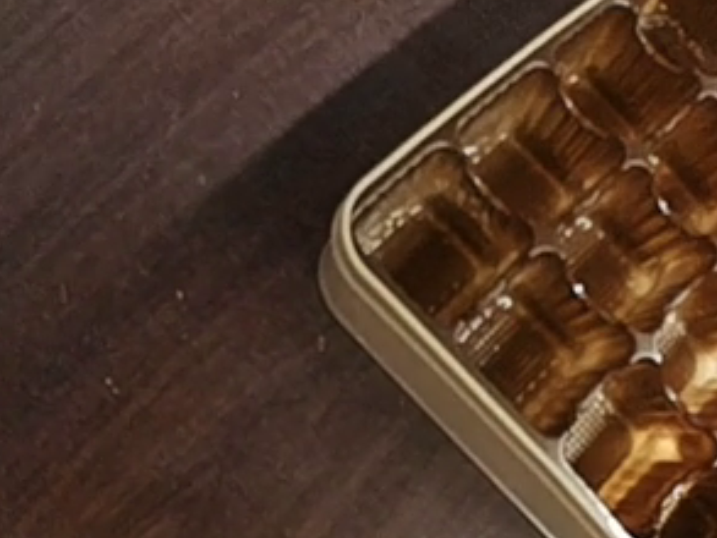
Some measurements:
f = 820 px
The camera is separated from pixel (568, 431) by 0.267 metres.
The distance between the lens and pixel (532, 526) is 0.268 metres.
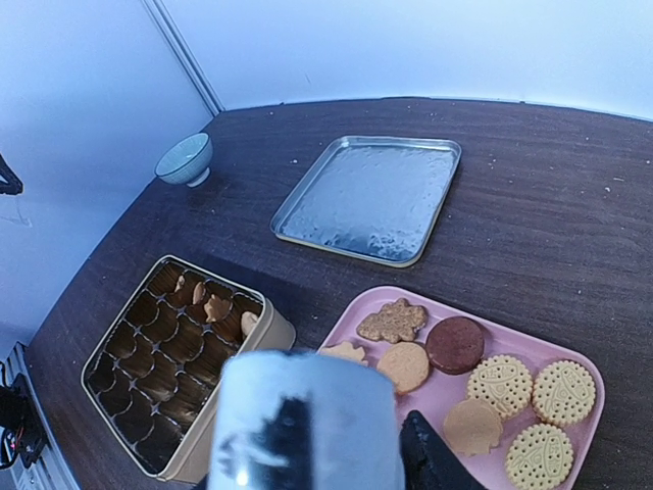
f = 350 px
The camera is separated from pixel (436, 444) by 0.070 metres.
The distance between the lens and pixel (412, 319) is 0.267 metres.
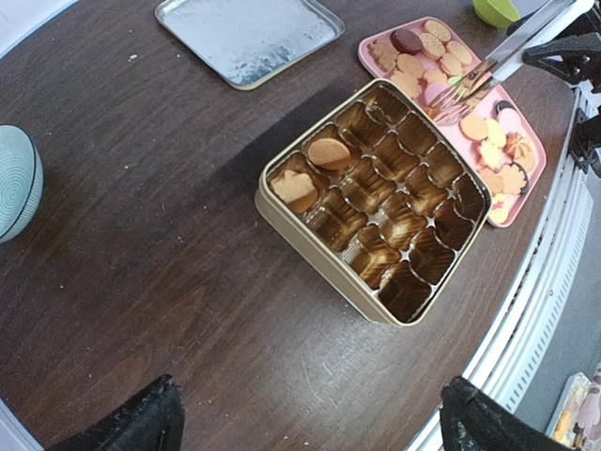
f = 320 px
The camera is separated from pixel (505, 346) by 0.338 metres.
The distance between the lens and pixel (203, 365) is 0.253 metres.
